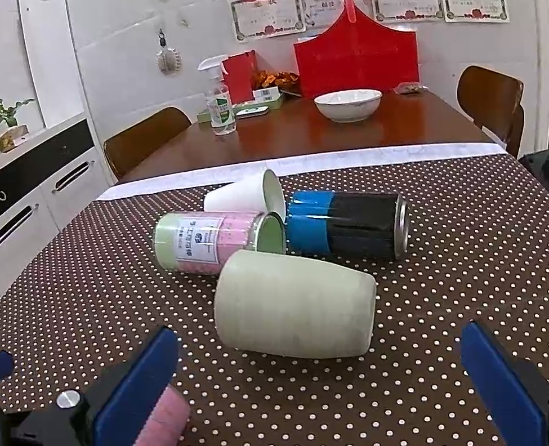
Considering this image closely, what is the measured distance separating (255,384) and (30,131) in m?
1.909

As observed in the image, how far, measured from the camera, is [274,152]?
0.698m

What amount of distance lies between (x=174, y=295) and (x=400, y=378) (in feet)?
0.801

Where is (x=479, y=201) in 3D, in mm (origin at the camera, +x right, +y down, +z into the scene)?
(258, -28, 386)

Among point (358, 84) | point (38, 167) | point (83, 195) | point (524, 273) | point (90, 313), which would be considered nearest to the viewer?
point (524, 273)

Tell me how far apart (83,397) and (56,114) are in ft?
6.407

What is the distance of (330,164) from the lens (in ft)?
1.889

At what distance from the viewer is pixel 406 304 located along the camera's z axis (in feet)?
0.916

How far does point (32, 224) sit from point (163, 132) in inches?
27.08

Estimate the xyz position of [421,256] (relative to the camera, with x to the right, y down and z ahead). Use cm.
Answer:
(14.7, 3.4, 32.7)

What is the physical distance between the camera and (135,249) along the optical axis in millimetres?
466

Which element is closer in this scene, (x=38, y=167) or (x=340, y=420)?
(x=340, y=420)

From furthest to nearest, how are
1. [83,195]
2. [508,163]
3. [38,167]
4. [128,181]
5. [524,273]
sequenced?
1. [83,195]
2. [38,167]
3. [128,181]
4. [508,163]
5. [524,273]

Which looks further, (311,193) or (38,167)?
(38,167)

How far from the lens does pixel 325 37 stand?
40.41 inches

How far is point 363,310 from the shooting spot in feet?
0.701

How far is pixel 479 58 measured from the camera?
1.098 metres

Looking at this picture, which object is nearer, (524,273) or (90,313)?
(524,273)

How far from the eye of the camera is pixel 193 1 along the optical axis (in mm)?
1189

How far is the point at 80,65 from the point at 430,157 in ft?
5.418

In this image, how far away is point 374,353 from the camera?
0.245 m

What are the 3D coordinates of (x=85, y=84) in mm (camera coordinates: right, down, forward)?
(-963, -680, 1450)

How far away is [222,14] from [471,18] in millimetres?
984
